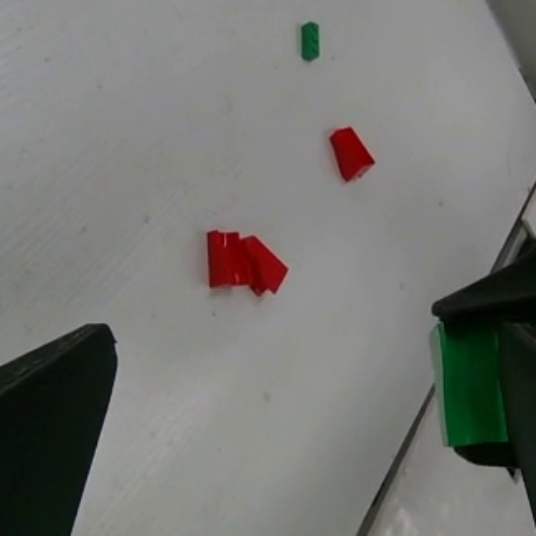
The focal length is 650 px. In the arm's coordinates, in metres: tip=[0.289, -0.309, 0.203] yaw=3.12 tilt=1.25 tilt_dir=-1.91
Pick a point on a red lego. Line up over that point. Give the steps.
Red lego: pixel (352, 157)
Where the gripper would land: (23, 376)
Offset right in the image: about 0.196 m
Offset up in the image: about 0.153 m
Image right, in the arm's axes = (cos(yaw), sin(yaw)) = (cos(3.12), sin(3.12)) = (-1.000, 0.022)
Image up, in the arm's axes = (-sin(yaw), cos(yaw)) = (-0.022, -1.000)
Move = offset right * image right + offset up * image up = 0.196 * (-1.000, 0.022) + 0.153 * (-0.022, -1.000) = (-0.199, -0.149) m
New position = tip + move = (0.289, -0.309) + (-0.199, -0.149) = (0.090, -0.458) m
Length of the move = sqrt((-0.199)^2 + (-0.149)^2) = 0.249 m
Lined up before moving (within 0.02 m)? 0.249 >= 0.02, so no
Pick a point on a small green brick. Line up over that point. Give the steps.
Small green brick: pixel (309, 33)
Where the gripper would land: (23, 376)
Offset right in the image: about 0.159 m
Offset up in the image: about 0.233 m
Image right, in the arm's axes = (cos(yaw), sin(yaw)) = (cos(3.12), sin(3.12)) = (-1.000, 0.022)
Image up, in the arm's axes = (-sin(yaw), cos(yaw)) = (-0.022, -1.000)
Move = offset right * image right + offset up * image up = 0.159 * (-1.000, 0.022) + 0.233 * (-0.022, -1.000) = (-0.164, -0.230) m
New position = tip + move = (0.289, -0.309) + (-0.164, -0.230) = (0.125, -0.539) m
Length of the move = sqrt((-0.164)^2 + (-0.230)^2) = 0.282 m
Lined up before moving (within 0.02 m)? 0.282 >= 0.02, so no
